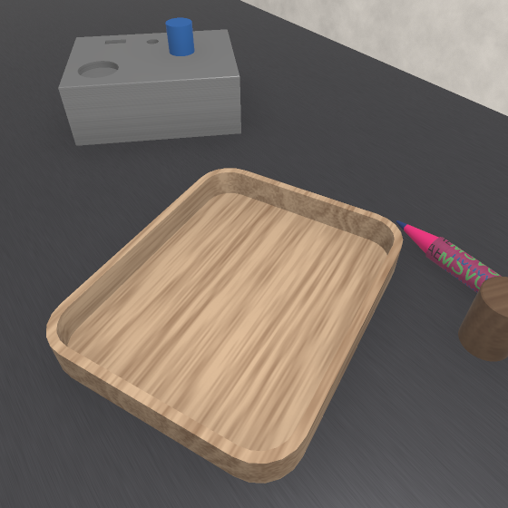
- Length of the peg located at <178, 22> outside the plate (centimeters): 2.3
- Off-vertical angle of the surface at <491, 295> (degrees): 90
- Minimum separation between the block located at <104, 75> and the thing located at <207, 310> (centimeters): 7.9
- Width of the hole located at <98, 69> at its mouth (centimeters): 3.1
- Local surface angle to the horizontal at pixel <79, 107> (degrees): 90
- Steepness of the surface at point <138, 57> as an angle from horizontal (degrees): 0
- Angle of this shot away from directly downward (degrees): 45
